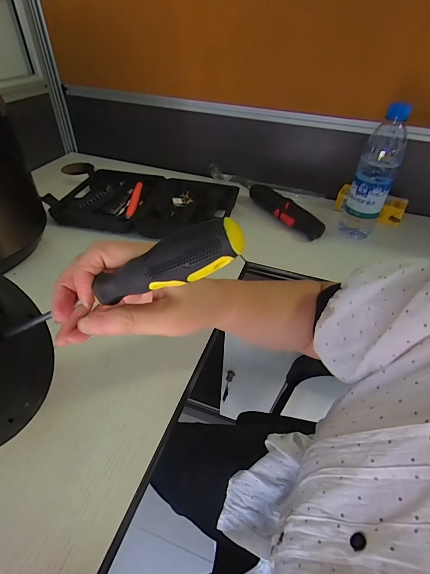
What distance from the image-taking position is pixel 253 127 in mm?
684

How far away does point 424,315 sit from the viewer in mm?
237

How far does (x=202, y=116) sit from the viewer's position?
70.8 centimetres

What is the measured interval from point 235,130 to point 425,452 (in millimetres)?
671

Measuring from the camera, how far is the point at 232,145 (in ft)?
2.34

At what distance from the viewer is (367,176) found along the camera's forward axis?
1.740ft

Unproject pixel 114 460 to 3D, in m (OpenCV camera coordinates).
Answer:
(-0.097, 0.168, 0.305)

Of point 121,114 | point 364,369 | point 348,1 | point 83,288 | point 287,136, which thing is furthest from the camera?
point 121,114

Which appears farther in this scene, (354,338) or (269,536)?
(269,536)

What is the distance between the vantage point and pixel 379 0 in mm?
499

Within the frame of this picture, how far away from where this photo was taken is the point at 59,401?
1.148 feet

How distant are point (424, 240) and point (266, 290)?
0.51 meters

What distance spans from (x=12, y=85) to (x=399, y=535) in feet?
3.29

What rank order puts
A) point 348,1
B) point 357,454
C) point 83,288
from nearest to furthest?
point 83,288 → point 357,454 → point 348,1

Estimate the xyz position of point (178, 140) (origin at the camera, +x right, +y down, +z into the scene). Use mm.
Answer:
(-87, -347, 751)

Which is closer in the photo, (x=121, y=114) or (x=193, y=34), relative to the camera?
(x=193, y=34)

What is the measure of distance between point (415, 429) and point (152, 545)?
91.4 centimetres

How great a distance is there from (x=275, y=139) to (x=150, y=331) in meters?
0.61

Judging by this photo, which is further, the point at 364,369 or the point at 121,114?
the point at 121,114

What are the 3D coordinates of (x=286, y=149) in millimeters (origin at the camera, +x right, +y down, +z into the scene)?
(155, -296, 682)

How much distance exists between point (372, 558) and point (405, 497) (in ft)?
0.14

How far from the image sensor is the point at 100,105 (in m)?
0.77

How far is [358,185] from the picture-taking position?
0.54 metres
